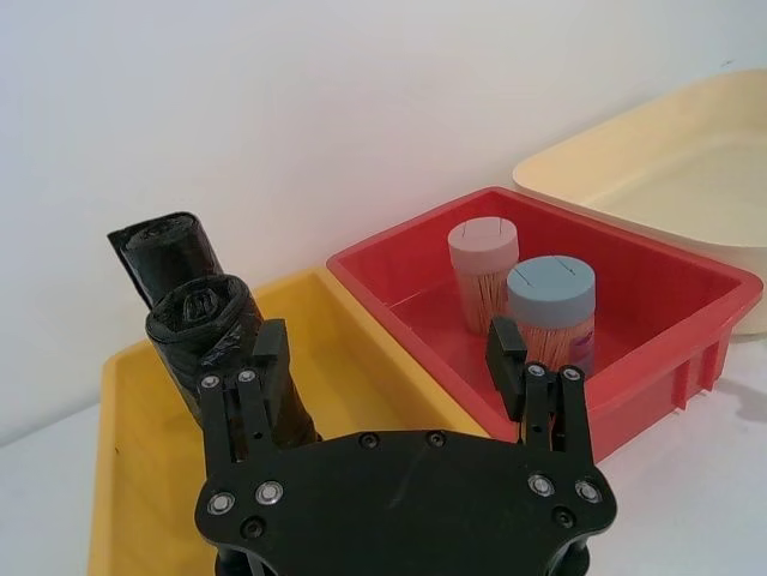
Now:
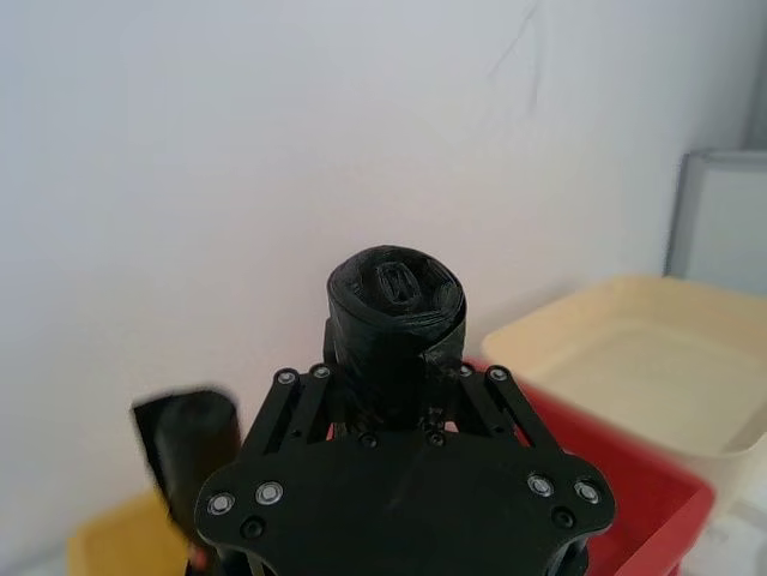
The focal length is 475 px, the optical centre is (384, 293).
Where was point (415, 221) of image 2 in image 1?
[429, 35]
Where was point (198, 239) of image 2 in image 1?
[181, 81]
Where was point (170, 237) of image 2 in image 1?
[151, 81]
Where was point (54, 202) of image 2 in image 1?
[23, 53]
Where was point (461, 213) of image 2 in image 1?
[490, 18]
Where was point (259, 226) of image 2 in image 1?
[244, 59]
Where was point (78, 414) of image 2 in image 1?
[112, 267]
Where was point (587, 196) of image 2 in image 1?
out of view
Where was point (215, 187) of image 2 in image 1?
[184, 19]
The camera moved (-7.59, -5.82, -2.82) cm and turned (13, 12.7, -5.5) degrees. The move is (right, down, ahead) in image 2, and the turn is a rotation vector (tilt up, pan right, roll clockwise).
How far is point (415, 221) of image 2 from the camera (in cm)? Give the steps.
In image 1: (429, 35)
Lens distortion: small
With the camera's turn undone = (429, 35) rotated by (-13, -12.7, 5.5) degrees = (341, 162)
Disparity in x = 341 - 415 = -74 px
Pixels from centre = 341 - 384 = -43 px
Depth = (focal length * move right - pixels from centre * move ahead) / disparity = (475 * (-7.59) - (-43) * (-2.82)) / (-74) = (-3605.25 - 121.26) / (-74) = -3726.51 / (-74) = 50.4 cm
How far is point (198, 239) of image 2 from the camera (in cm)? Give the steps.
In image 1: (181, 81)
Lens distortion: small
With the camera's turn undone = (181, 81) rotated by (-13, -12.7, 5.5) degrees = (83, 159)
Disparity in x = 83 - 198 = -115 px
Pixels from centre = 83 - 384 = -301 px
Depth = (focal length * move right - pixels from centre * move ahead) / disparity = (475 * (-7.59) - (-301) * (-2.82)) / (-115) = (-3605.25 - 848.82) / (-115) = -4454.07 / (-115) = 38.7 cm
